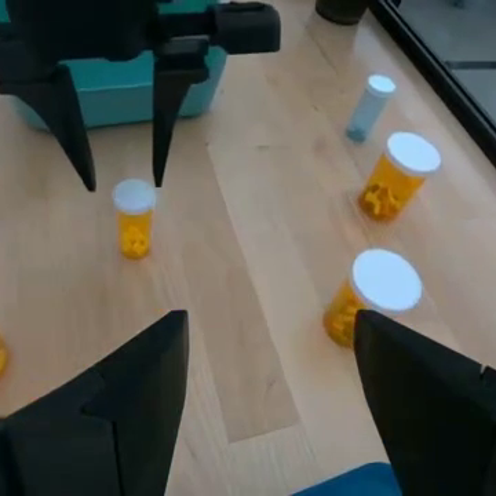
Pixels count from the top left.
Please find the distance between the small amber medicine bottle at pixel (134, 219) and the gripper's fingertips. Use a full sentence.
From the fingertips, the distance to the small amber medicine bottle at pixel (134, 219) comes to 20.3 cm.

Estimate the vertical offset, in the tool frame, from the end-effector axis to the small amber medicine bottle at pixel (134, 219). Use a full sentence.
The gripper's vertical error to the small amber medicine bottle at pixel (134, 219), expressed in its own frame, is 2.9 cm down.

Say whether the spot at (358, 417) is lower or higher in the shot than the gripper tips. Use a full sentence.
In the shot, the spot at (358, 417) appears lower than the gripper tips.

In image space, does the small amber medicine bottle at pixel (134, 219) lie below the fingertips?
No.

